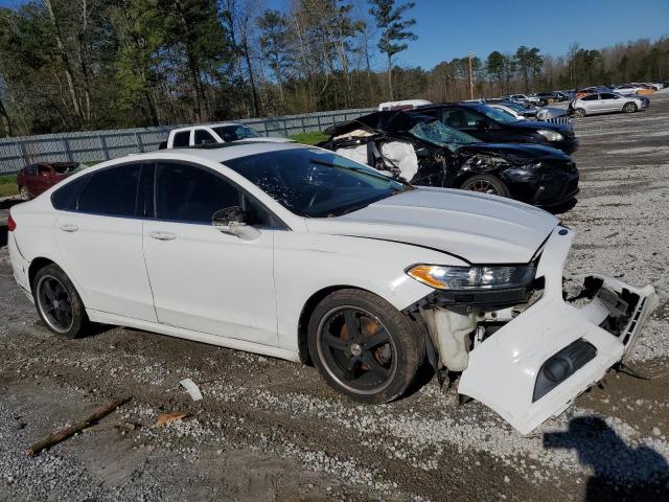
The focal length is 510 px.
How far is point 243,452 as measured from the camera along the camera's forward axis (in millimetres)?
2830

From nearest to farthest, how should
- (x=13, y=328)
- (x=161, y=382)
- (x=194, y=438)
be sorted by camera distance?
(x=194, y=438) < (x=161, y=382) < (x=13, y=328)

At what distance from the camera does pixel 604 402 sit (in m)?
2.93

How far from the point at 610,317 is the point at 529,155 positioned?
4.68 meters

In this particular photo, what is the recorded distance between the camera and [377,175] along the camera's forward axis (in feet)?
14.4

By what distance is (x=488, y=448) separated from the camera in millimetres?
2656

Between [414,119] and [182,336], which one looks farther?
[414,119]

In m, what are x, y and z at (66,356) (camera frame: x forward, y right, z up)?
(4.34, -2.29, -0.90)

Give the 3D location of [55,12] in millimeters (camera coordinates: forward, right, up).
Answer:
(36219, -19833, 17005)

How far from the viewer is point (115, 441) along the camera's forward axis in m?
3.03

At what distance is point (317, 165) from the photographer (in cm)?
405

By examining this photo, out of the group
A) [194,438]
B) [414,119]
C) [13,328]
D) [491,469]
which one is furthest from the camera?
[414,119]

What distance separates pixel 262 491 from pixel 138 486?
0.66 meters

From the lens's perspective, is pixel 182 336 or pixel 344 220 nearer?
pixel 344 220

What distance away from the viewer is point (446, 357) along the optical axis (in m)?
2.76

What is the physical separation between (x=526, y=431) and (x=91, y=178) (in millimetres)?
3851

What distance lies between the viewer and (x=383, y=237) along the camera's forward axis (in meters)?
2.97

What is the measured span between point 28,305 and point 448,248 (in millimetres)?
5118

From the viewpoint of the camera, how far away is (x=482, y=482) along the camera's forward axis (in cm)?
242

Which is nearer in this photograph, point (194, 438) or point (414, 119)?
point (194, 438)

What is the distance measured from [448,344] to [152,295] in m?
2.29

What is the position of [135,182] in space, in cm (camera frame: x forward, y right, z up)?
(400, -157, 54)

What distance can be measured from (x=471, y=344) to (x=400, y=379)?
460mm
